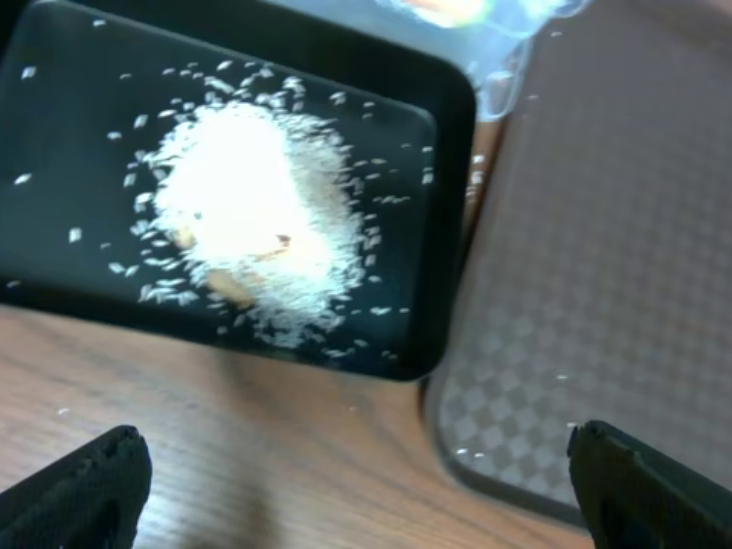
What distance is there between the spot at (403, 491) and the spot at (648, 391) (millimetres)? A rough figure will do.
176 mm
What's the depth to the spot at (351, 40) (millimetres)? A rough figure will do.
283 mm
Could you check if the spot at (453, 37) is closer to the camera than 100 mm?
no
